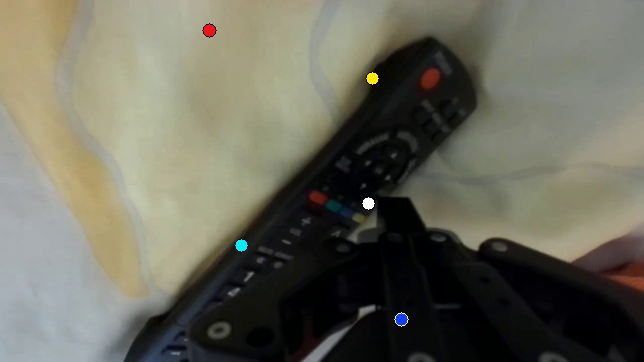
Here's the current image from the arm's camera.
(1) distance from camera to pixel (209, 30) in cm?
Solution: 12.4
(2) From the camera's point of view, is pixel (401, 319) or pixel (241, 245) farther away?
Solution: pixel (241, 245)
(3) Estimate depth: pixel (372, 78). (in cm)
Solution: 14.0
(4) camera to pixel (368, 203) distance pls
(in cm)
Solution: 15.9
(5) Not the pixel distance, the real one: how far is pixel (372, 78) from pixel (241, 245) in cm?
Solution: 8.7
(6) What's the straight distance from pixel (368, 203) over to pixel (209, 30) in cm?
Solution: 9.0
